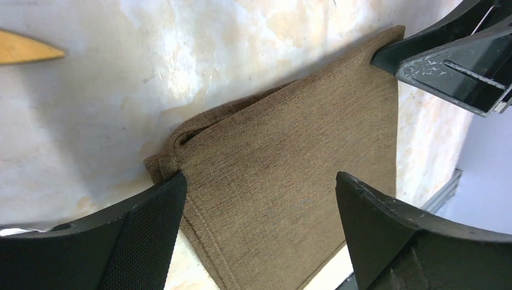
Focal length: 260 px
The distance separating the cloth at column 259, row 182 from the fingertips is 44 mm.
